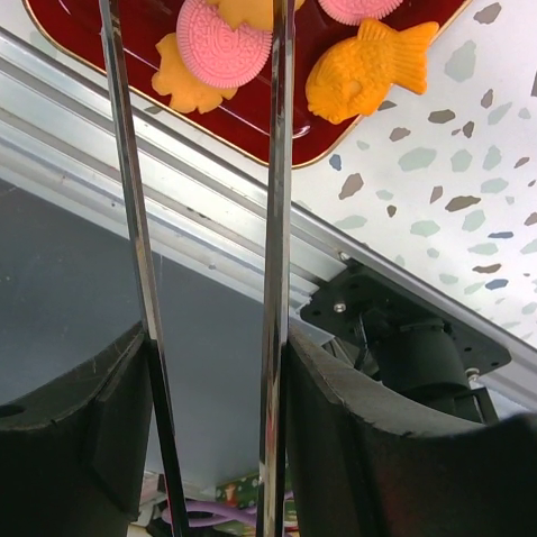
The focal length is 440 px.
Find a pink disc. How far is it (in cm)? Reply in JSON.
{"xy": [225, 56], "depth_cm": 19.9}
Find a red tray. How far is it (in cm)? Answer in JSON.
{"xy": [70, 23], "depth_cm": 20.5}
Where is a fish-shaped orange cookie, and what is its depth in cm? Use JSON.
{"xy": [349, 81], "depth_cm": 20.5}
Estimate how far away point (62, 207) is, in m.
0.296
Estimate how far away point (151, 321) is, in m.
0.134
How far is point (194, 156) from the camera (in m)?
0.268
